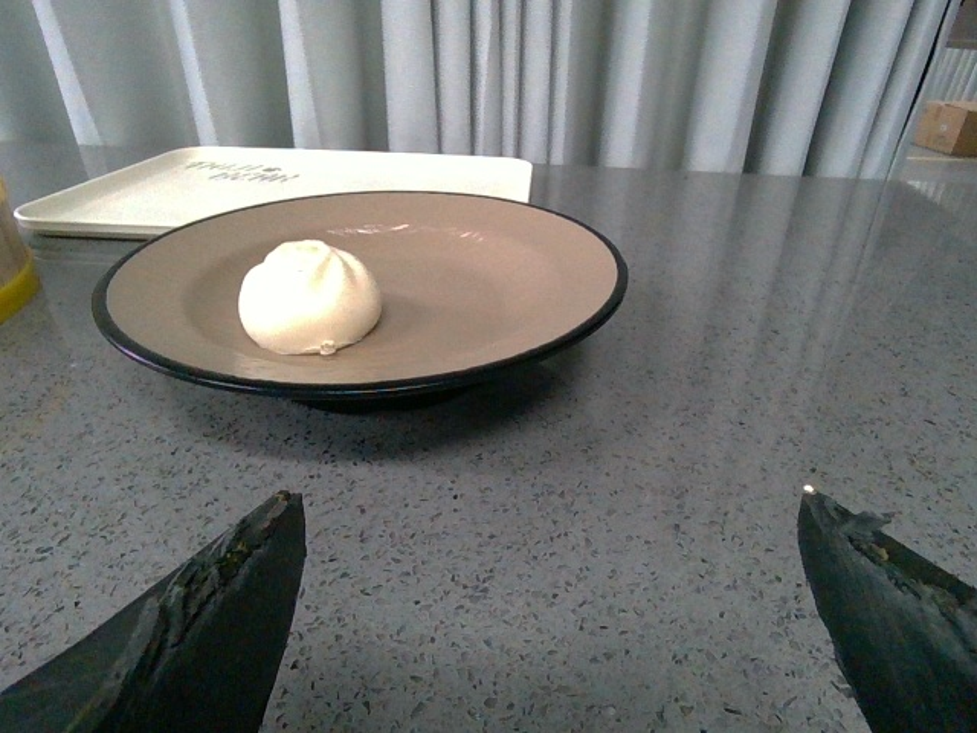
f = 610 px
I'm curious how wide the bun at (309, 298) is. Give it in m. Looks like 0.056m.
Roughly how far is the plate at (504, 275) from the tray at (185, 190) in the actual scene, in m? 0.407m or so.
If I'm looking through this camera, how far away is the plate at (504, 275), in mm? Maybe 307mm.
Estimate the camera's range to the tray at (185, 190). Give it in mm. About 564mm from the camera.
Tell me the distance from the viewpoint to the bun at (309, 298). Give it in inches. The depth is 9.1in.
